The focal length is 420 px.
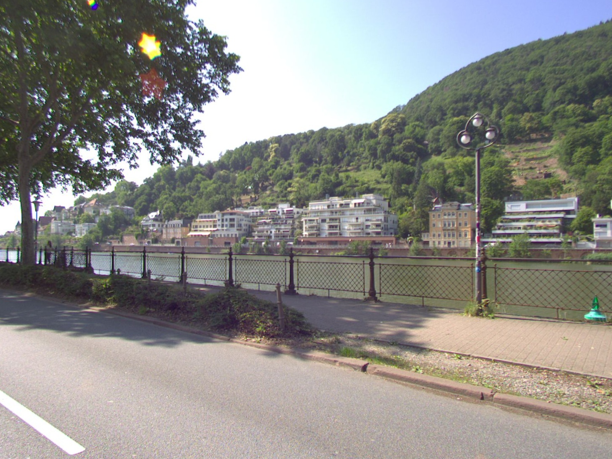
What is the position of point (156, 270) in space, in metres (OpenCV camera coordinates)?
(-5.82, 1.57, 15.70)

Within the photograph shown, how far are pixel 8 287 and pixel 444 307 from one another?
14.3 meters

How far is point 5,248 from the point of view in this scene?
30.1 meters

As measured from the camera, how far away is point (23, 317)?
8432 mm

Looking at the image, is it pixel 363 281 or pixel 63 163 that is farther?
pixel 63 163

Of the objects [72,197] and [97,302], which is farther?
[72,197]

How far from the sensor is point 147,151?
23.1m

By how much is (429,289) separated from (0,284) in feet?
48.8

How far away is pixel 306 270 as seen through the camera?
1155 centimetres

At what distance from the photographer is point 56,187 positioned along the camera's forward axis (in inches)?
1376

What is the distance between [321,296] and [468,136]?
17.6 feet

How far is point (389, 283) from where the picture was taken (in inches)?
394

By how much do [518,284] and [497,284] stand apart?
1.22 feet

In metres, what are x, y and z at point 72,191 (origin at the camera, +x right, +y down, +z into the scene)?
(-18.23, -2.91, 30.89)

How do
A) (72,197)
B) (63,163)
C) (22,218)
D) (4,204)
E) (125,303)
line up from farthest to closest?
(4,204) → (72,197) → (63,163) → (22,218) → (125,303)

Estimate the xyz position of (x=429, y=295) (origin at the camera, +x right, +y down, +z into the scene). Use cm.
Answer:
(271, 144, 962)

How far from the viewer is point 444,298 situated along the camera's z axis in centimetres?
940

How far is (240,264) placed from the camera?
42.6ft

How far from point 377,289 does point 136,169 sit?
18.4 metres

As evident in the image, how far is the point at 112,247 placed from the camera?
689 inches

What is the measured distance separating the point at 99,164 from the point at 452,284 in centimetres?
2584

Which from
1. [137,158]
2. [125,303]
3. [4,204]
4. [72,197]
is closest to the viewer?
[125,303]
